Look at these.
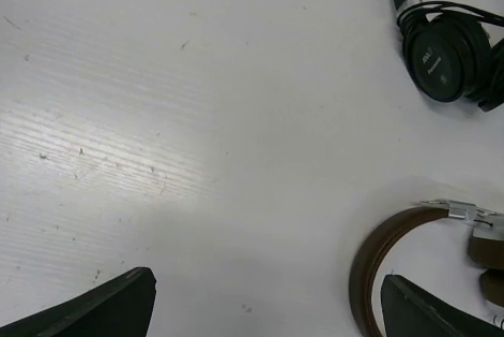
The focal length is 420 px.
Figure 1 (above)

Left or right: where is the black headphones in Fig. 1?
right
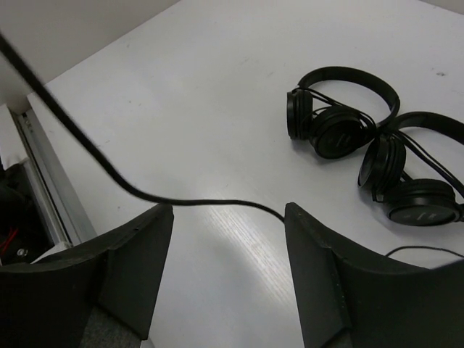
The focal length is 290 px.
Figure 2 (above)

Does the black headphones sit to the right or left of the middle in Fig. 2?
right
